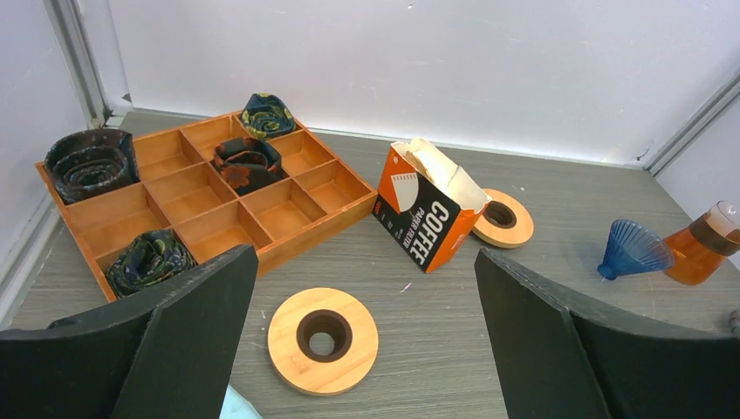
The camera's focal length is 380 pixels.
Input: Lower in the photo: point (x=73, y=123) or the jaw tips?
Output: In the photo, the jaw tips appear lower than point (x=73, y=123).
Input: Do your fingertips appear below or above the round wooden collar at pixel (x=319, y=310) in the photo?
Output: In the photo, the fingertips are above the round wooden collar at pixel (x=319, y=310).
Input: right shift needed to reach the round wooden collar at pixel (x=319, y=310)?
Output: No
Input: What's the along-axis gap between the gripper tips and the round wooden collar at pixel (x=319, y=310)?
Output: I'd say 11 cm.
